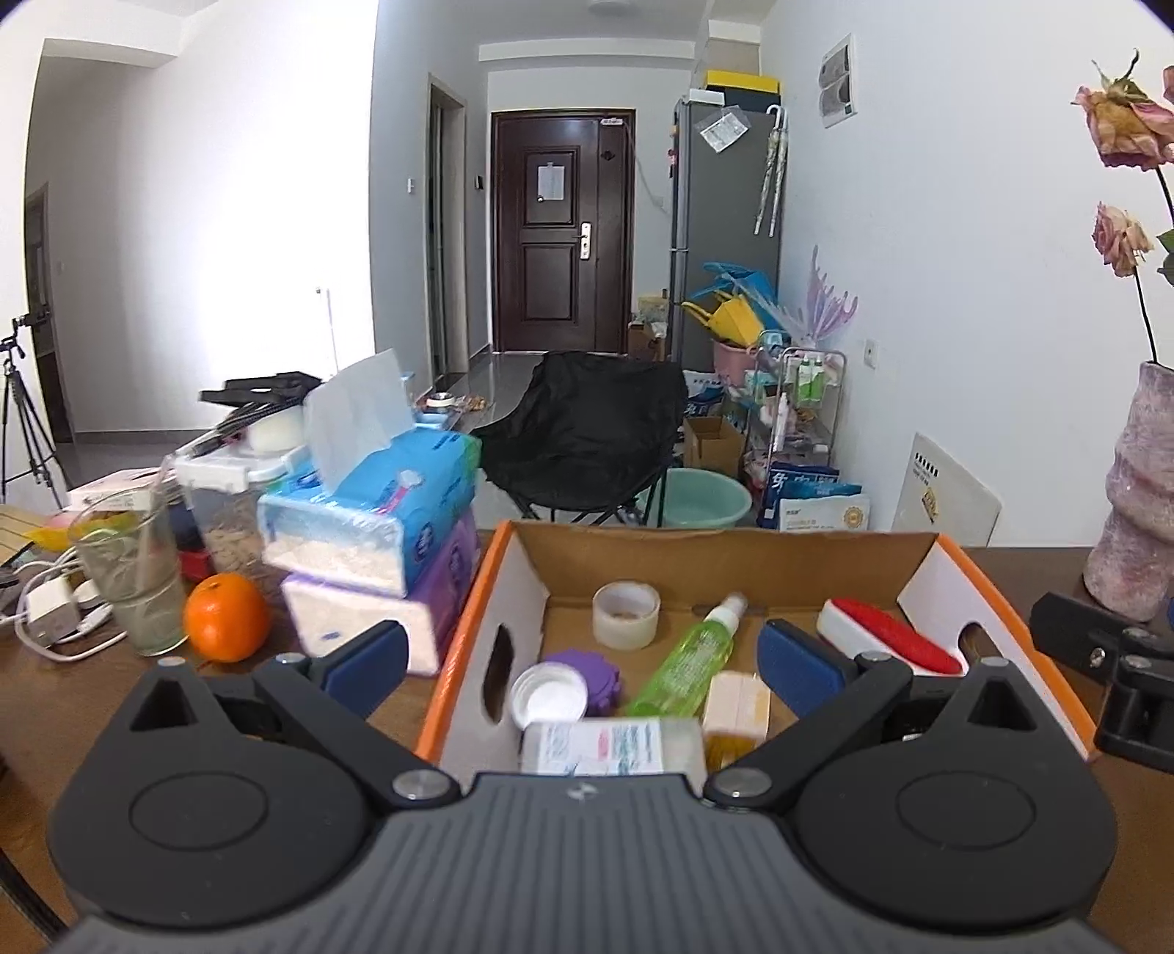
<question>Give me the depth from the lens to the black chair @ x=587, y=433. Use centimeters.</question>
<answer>approx. 161.0 centimeters</answer>
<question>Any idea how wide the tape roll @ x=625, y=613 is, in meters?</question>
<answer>approx. 0.043 meters</answer>
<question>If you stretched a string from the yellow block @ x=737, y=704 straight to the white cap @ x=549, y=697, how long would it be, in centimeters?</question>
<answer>approx. 9.8 centimeters</answer>
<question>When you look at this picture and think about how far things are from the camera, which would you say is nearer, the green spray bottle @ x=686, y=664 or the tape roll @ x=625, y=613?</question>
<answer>the green spray bottle</answer>
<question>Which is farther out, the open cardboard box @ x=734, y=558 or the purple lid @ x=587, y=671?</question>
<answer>the open cardboard box</answer>
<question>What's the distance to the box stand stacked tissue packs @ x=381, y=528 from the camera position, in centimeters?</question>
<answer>approx. 28.0 centimeters</answer>
